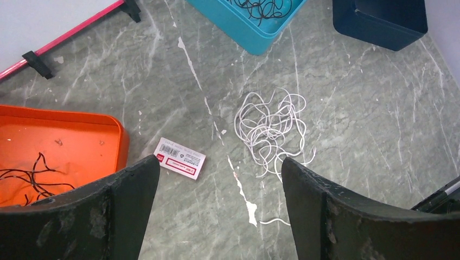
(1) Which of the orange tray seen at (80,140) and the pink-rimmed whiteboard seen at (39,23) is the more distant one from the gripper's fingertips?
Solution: The pink-rimmed whiteboard
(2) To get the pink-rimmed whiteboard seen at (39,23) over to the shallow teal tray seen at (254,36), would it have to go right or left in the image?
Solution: Right
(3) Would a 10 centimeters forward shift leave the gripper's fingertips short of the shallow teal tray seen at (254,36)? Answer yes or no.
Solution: Yes
